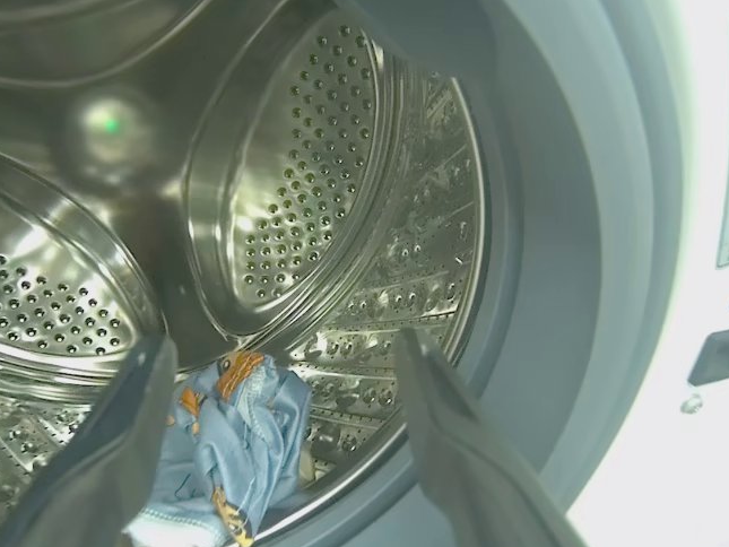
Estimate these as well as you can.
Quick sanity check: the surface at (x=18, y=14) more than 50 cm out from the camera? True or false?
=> false
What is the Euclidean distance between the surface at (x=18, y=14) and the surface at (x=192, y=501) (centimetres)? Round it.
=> ~32 cm
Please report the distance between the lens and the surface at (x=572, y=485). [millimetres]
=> ~220 mm
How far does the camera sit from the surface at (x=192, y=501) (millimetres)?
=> ~285 mm
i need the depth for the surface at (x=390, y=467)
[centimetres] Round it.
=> ~29 cm
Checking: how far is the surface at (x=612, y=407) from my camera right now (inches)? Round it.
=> ~8 in
